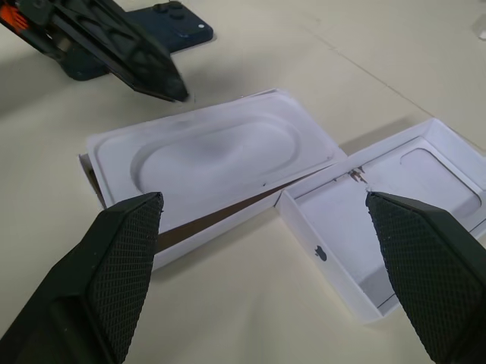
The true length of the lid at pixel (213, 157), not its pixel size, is 17.5 cm.
